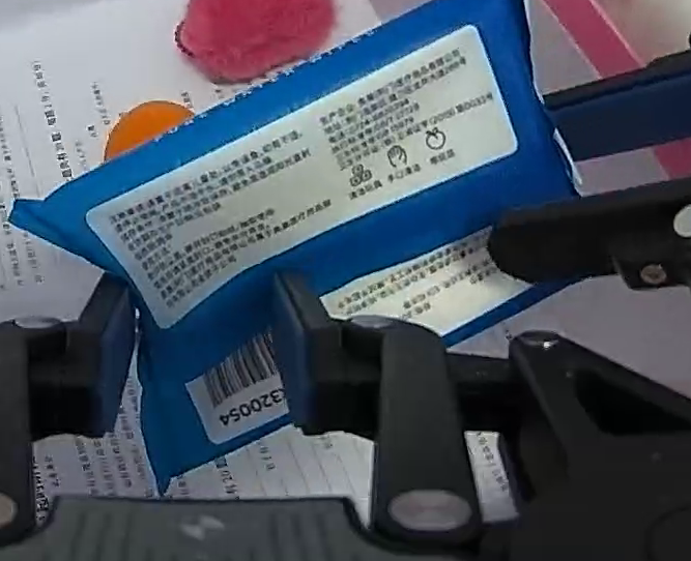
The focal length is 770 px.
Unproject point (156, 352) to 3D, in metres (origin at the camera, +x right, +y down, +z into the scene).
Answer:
(-0.039, 0.016, 0.162)

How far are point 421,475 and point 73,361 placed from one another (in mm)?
58

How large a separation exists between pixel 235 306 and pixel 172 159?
0.036m

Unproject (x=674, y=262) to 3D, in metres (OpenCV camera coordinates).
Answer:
(0.057, -0.001, 0.126)

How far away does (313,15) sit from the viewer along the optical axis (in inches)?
11.49

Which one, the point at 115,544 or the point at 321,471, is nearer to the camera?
the point at 115,544

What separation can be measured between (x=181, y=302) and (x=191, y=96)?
157mm

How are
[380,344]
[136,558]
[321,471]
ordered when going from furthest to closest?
1. [321,471]
2. [380,344]
3. [136,558]

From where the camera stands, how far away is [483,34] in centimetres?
15.9

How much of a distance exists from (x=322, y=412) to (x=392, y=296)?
63mm

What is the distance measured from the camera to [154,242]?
0.156 meters

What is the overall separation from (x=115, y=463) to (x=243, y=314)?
99mm

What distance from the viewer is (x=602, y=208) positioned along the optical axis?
0.142 meters

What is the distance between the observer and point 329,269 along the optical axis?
0.562 ft

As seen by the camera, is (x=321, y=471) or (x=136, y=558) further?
(x=321, y=471)

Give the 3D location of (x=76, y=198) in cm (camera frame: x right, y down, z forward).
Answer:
(-5.4, -1.6, 14.8)

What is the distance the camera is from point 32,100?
28.6cm

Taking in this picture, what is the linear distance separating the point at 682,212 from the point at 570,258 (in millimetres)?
27

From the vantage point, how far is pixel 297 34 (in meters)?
0.291

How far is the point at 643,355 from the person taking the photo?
21.9 centimetres

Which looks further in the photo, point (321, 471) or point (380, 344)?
point (321, 471)

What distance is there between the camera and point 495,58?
0.161 meters

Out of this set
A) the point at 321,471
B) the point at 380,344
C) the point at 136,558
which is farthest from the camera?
the point at 321,471
